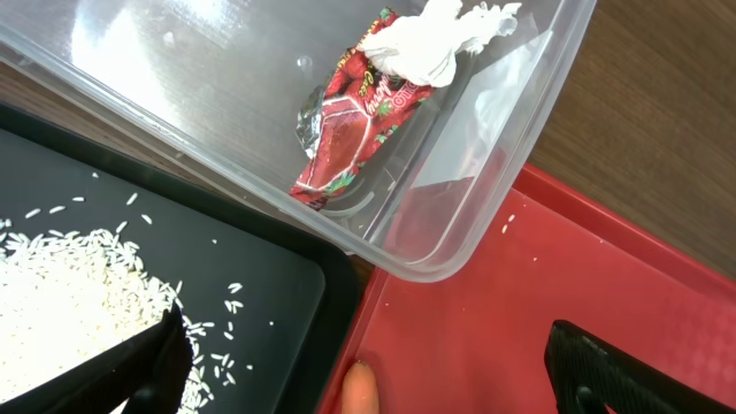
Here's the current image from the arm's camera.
How far must the jaws travel forward to reach the level of the red tray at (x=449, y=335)?
Approximately 4.1 in.
left or right of the gripper, the red tray?
Right.
